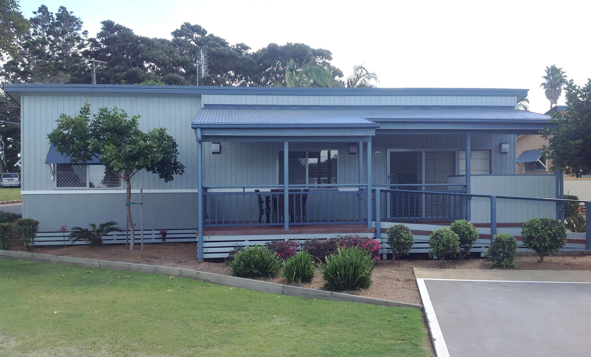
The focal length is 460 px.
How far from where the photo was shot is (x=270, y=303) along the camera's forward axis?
6.38m

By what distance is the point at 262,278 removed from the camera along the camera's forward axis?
7.63 meters

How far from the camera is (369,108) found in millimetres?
11977

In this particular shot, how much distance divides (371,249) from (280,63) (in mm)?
30053

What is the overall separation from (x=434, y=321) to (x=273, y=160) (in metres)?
6.66

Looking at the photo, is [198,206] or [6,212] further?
[6,212]

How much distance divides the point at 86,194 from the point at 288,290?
6.78 metres

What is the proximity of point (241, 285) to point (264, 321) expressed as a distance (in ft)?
5.65

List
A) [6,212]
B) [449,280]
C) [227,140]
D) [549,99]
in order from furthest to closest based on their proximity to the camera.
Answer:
[549,99] → [6,212] → [227,140] → [449,280]

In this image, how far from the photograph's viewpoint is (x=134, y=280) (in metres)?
7.80

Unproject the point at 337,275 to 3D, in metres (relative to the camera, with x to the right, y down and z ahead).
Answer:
(0.63, 1.45, 6.86)

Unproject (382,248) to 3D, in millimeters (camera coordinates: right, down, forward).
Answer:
(1815, 1463, 9562)

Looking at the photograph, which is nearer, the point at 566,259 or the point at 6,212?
the point at 566,259

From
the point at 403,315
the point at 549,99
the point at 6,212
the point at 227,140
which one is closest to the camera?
the point at 403,315

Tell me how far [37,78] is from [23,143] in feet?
77.2

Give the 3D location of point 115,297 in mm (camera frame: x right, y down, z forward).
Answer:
(-2642, 1743, 6754)

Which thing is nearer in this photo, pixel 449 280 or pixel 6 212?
pixel 449 280

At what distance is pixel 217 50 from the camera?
35.5 meters

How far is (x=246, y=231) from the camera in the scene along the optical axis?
928 centimetres

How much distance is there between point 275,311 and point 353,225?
4.34 metres

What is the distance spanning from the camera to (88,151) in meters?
9.32

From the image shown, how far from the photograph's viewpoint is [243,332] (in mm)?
5305

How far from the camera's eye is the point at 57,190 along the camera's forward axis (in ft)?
36.6
